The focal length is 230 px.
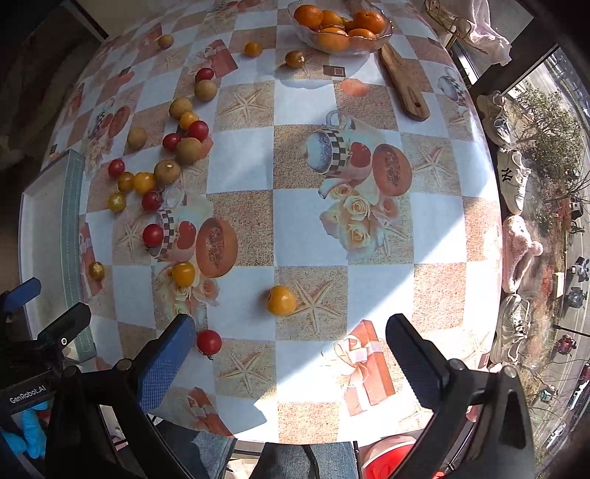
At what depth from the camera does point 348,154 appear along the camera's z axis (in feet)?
0.622

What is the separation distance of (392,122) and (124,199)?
0.293 metres

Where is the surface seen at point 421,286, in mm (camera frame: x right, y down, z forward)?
(120, 32, 181)

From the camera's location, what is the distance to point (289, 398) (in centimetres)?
18.5

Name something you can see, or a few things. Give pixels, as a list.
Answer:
- bowl (340,25)

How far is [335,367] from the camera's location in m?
0.185

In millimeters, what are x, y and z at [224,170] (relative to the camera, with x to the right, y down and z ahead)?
(-61, -75, 196)

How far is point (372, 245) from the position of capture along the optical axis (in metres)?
0.187

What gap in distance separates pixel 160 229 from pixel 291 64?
221 millimetres

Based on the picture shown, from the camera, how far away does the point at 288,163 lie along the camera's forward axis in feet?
0.631

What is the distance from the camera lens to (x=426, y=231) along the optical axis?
182 mm

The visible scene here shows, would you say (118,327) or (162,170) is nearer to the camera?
(162,170)

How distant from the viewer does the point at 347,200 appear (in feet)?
0.619

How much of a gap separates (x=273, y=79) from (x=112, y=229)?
0.247 meters

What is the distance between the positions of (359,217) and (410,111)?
134 mm

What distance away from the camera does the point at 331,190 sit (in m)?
0.190
